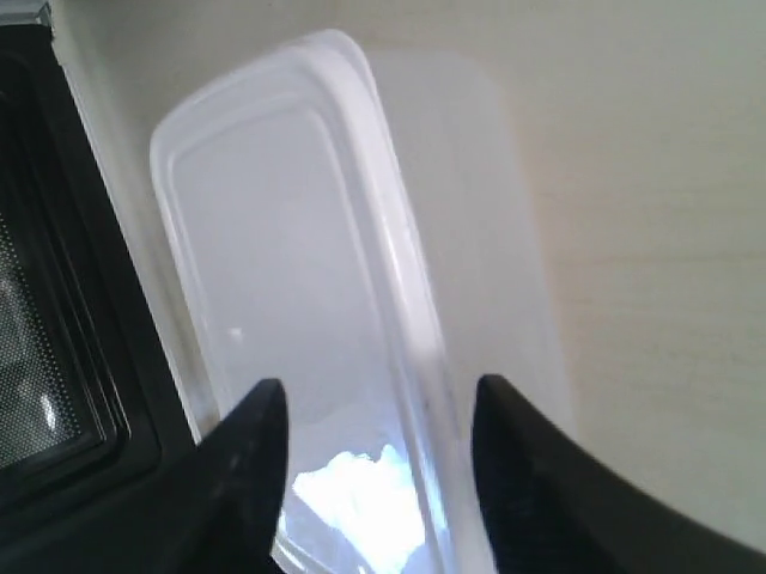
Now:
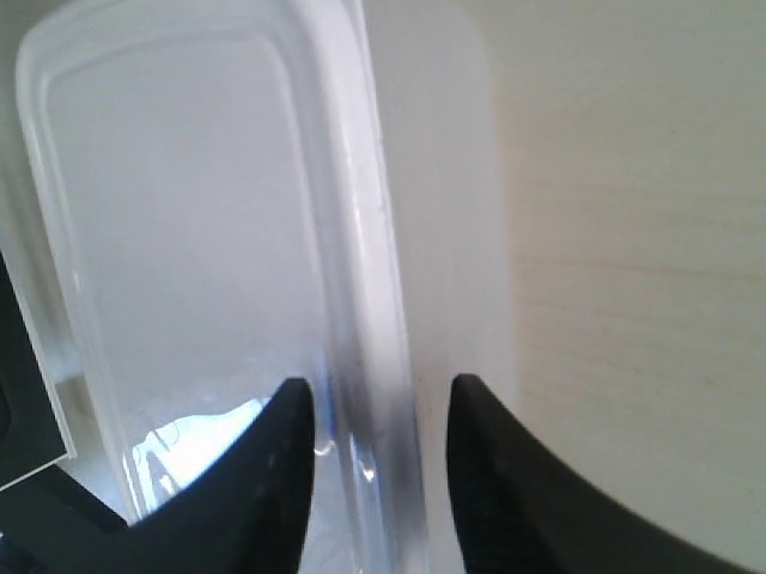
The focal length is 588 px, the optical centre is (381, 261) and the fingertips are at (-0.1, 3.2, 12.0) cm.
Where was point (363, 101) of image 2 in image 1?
[381, 144]
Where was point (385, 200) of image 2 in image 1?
[410, 218]
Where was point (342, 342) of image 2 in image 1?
[397, 357]
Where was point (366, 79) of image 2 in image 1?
[382, 127]
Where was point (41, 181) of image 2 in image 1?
[175, 245]
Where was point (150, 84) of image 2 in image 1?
[240, 154]
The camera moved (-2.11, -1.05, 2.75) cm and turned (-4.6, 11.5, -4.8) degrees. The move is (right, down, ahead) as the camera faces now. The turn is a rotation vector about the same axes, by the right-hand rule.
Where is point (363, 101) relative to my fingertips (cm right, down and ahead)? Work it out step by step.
Match in image 1: (381, 144)
Lens distortion: small
Without the rotation = (381, 144) rotated by (4.6, -11.5, 4.8) degrees = (273, 87)
Shift in x = 273 − 363 = -90 px
Pixels from centre = 273 − 381 = -108 px
Depth = (focal length × move right − pixels from centre × move ahead) ÷ shift = (588 × (-2.11) − (-108) × 2.75) ÷ (-90) = (-1240.68 − (-297)) ÷ (-90) = -943.68 ÷ (-90) = 10.5 cm
Right of the camera = (x − centre x) × depth ÷ focal length = (363 − 381) × 10.5 ÷ 588 = -0.3 cm
Down from the camera = (y − centre y) × depth ÷ focal length = (101 − 261) × 10.5 ÷ 588 = -2.9 cm
From the fingertips = (right, down, depth) − fingertips = (-0.3, -2.9, 10.5) − (-0.1, 3.2, 12.0) = (-0.2, -6.1, -1.5) cm
Between the fingers? no
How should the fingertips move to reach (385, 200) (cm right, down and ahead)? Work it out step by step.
Match in image 1: (410, 218)
Lens distortion: small
Without the rotation = (410, 218) rotated by (4.6, -11.5, 4.8) degrees = (297, 167)
Shift in x = 297 − 385 = -88 px
Pixels from centre = 297 − 381 = -84 px
Depth = (focal length × move right − pixels from centre × move ahead) ÷ shift = (588 × (-2.11) − (-84) × 2.75) ÷ (-88) = (-1240.68 − (-231)) ÷ (-88) = -1009.68 ÷ (-88) = 11.5 cm
Right of the camera = (x − centre x) × depth ÷ focal length = (385 − 381) × 11.5 ÷ 588 = 0.1 cm
Down from the camera = (y − centre y) × depth ÷ focal length = (200 − 261) × 11.5 ÷ 588 = -1.2 cm
From the fingertips = (right, down, depth) − fingertips = (0.1, -1.2, 11.5) − (-0.1, 3.2, 12.0) = (0.2, -4.4, -0.5) cm
Between the fingers? no
